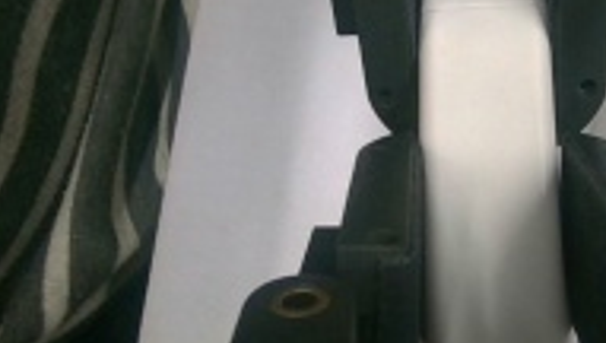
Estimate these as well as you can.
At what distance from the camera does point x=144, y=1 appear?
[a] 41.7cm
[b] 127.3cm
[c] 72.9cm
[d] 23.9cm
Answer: d
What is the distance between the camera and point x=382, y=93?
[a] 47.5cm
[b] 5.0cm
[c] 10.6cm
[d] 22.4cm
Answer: c
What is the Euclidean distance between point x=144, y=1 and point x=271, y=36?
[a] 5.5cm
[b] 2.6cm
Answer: a
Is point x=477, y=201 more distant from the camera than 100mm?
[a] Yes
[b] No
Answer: b
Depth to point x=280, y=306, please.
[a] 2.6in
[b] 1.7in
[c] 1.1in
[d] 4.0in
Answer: a
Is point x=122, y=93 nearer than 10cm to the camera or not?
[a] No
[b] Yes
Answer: a
